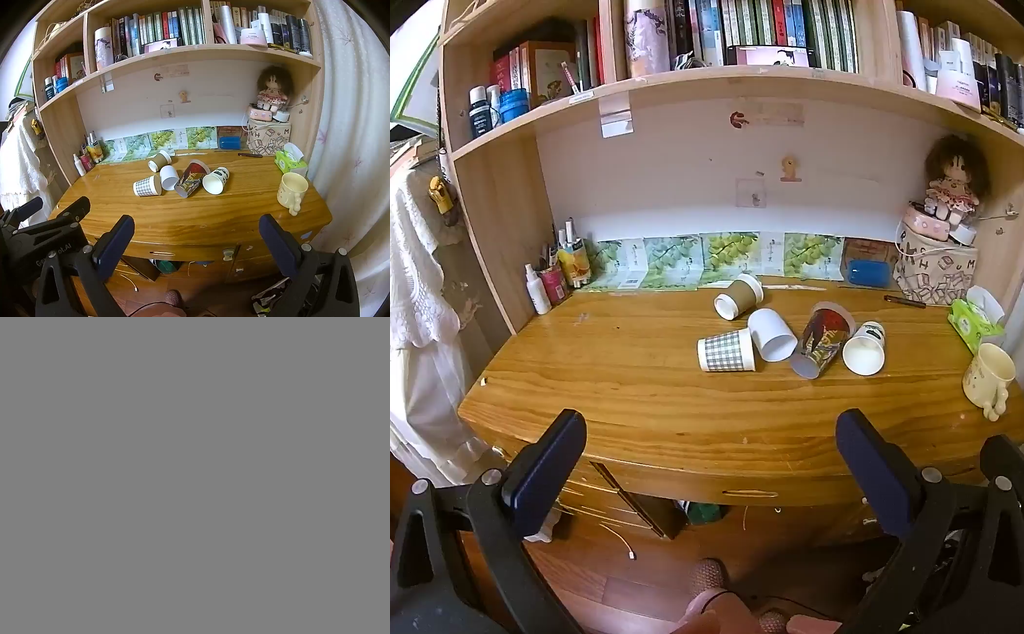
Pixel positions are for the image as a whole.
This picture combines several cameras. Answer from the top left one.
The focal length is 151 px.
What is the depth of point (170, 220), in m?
0.42
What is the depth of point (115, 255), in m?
0.07
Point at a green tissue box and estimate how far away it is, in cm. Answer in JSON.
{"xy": [290, 161], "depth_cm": 49.5}
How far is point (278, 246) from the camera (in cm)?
7.7
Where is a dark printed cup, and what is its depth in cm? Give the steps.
Position in the image: (191, 181)
Edges: (179, 194), (203, 163)
Size in the image = sqrt((203 - 179)^2 + (194 - 163)^2) = 39 px
True size: about 13.3 cm
Depth = focal length * true size / size in the image = 151 * 13.3 / 39 = 51.5 cm
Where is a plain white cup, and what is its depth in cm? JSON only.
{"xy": [169, 177], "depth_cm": 50.6}
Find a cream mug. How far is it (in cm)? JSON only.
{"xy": [292, 191], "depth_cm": 35.9}
